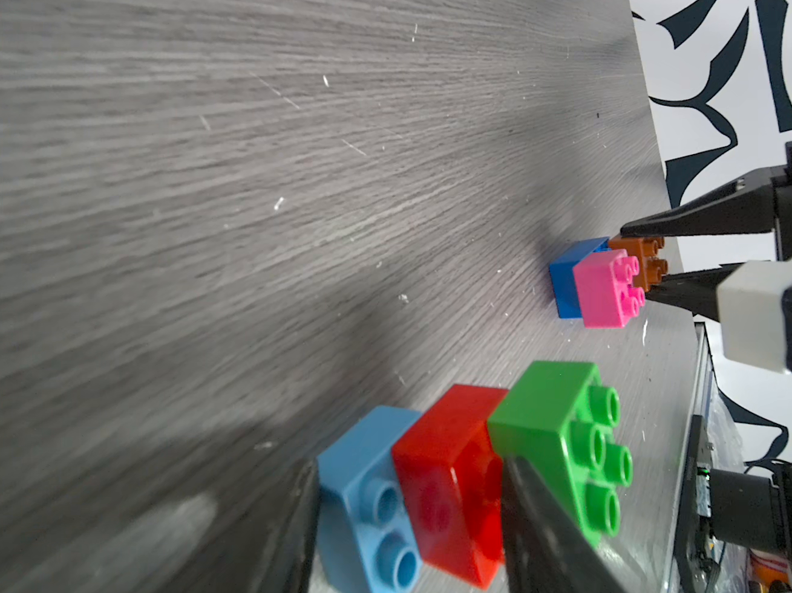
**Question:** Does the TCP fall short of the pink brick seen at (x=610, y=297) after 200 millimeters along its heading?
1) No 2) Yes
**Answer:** 1

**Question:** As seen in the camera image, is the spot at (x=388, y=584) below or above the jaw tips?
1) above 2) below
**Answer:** 2

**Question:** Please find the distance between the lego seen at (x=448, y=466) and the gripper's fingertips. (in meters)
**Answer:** 0.019 meters.

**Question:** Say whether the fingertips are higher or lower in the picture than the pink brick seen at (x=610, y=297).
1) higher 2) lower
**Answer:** 2

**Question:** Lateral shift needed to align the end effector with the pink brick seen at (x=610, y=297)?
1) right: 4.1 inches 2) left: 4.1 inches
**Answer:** 1

